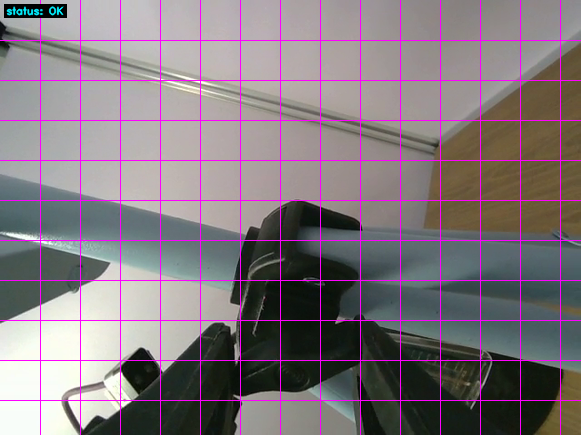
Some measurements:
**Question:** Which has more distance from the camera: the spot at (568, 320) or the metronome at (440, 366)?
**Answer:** the metronome at (440, 366)

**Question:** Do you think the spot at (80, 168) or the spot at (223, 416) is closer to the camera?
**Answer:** the spot at (223, 416)

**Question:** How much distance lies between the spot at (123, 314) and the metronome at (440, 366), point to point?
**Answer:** 582 mm

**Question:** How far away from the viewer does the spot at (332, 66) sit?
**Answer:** 622 mm

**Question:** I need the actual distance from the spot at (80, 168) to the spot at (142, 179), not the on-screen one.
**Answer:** 127 mm

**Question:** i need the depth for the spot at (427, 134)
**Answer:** 772 mm

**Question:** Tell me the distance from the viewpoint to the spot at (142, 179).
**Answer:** 731 mm

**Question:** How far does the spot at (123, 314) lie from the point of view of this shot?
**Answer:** 685 mm

